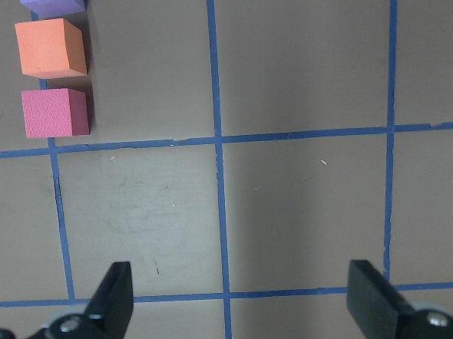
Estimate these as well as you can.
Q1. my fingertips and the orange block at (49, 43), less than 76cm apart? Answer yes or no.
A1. yes

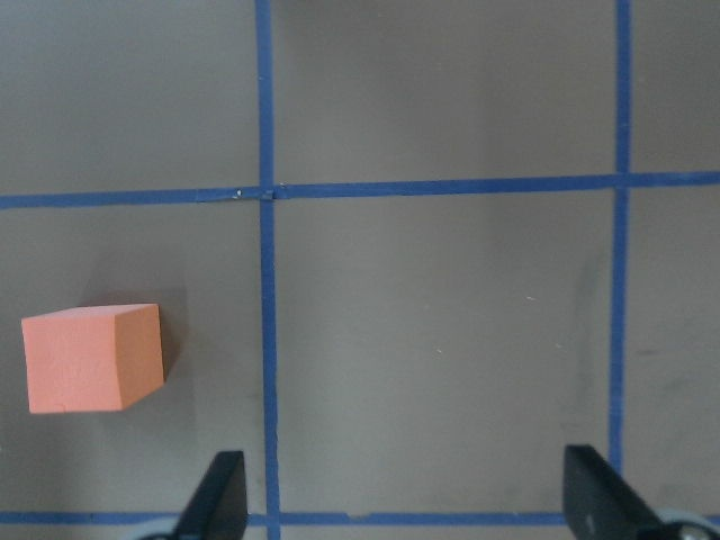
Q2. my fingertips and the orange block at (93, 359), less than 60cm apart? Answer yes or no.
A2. yes

